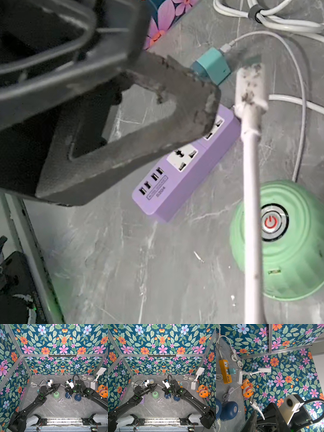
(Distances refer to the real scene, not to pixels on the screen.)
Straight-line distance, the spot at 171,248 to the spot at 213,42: 32 cm.
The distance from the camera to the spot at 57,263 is 54 cm.
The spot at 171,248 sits 45 cm from the camera.
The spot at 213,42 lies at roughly 59 cm from the camera.
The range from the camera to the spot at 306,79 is 45 cm.
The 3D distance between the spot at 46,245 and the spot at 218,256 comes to 28 cm.
